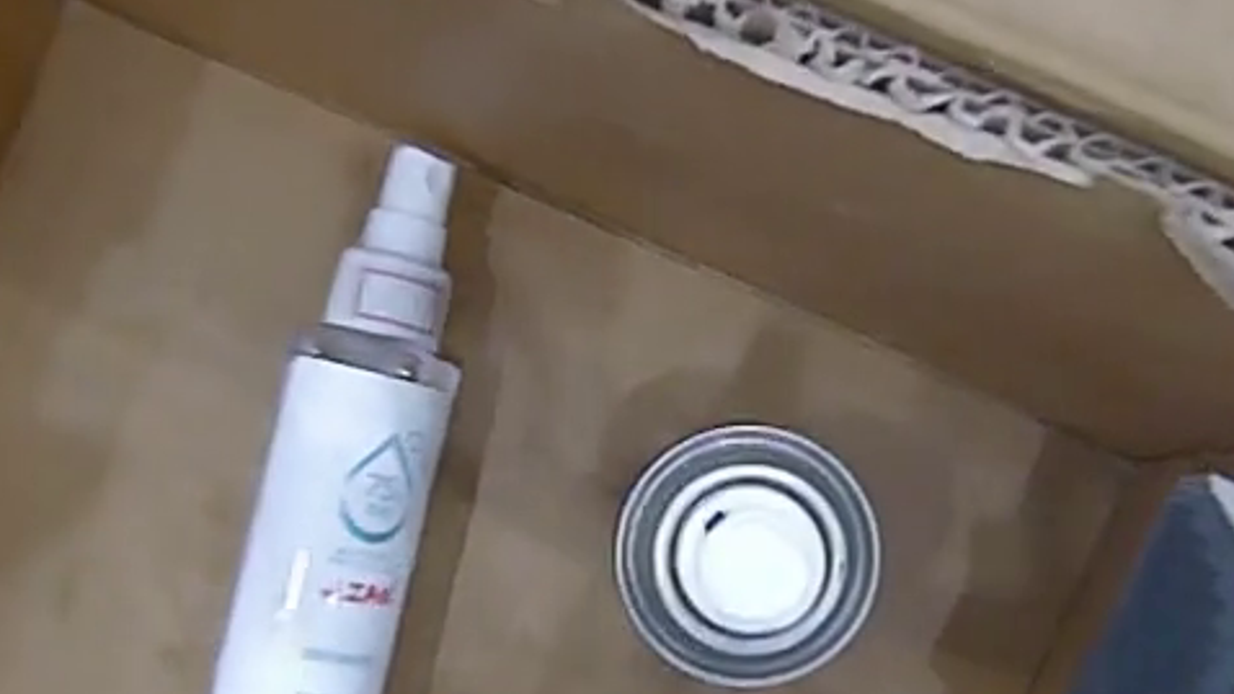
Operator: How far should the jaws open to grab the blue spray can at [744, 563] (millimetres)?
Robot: About 60 millimetres.
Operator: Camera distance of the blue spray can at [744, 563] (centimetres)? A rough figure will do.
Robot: About 29 centimetres.
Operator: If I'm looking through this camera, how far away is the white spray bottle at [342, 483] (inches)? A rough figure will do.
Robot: About 11 inches.
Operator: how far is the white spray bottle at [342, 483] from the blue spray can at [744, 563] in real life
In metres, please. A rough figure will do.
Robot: About 0.09 metres.
